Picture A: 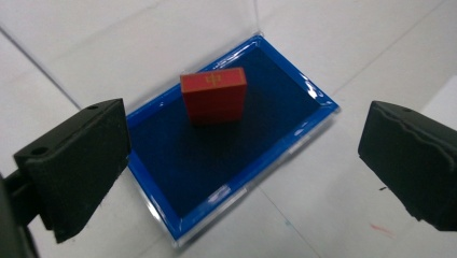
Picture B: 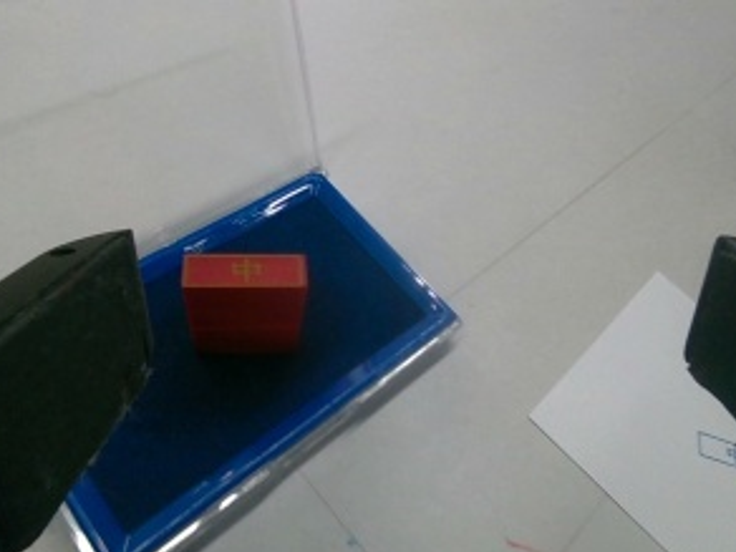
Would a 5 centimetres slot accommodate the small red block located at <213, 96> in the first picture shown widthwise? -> Yes
